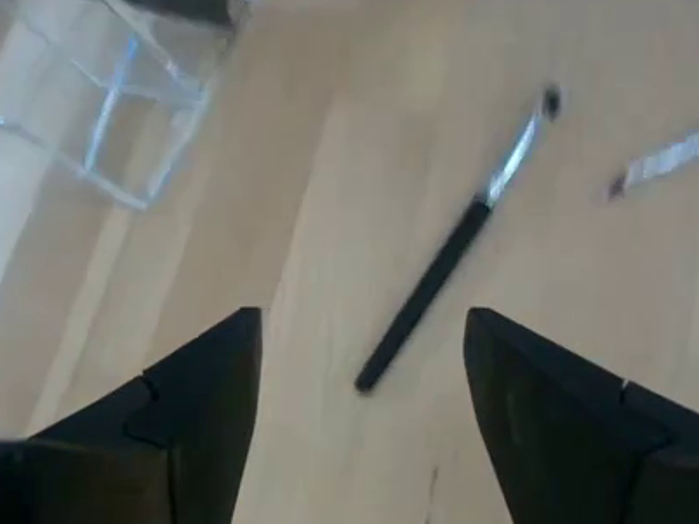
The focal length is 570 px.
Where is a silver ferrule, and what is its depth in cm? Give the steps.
Pixel: (546, 108)
Endpoints: (483, 200), (557, 93)
Apparent size = √((557 − 483)² + (200 − 93)²) = 130 px
Actual size ≈ 5.0 cm
Distance = focal length × actual size ÷ apparent size = 570 × 5.0 ÷ 130 = 21.9 cm
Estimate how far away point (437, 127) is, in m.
0.220
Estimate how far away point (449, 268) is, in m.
0.199
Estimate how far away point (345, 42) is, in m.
0.247
